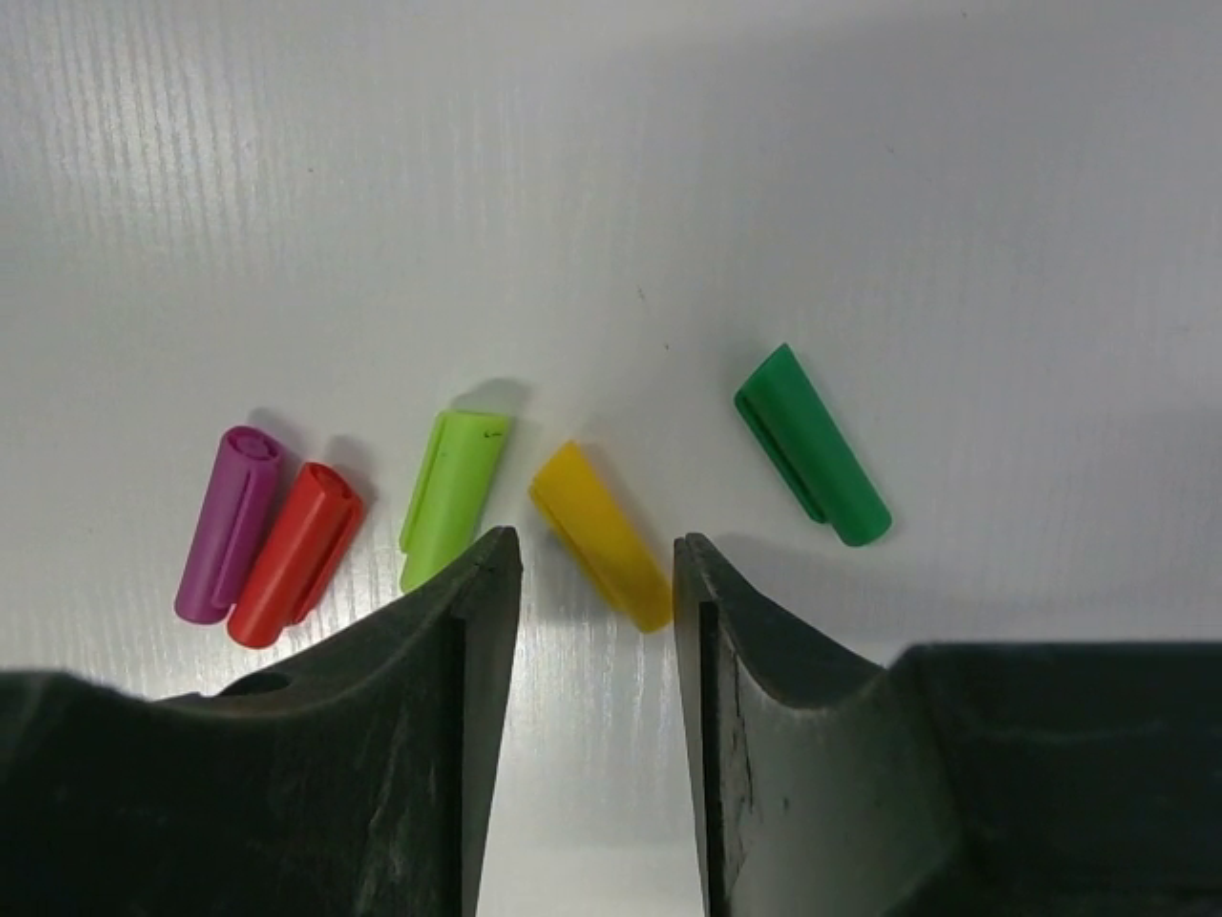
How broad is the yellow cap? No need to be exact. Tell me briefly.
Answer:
Probably around 14 millimeters.
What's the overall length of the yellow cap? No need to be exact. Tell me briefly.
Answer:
Roughly 42 millimeters.
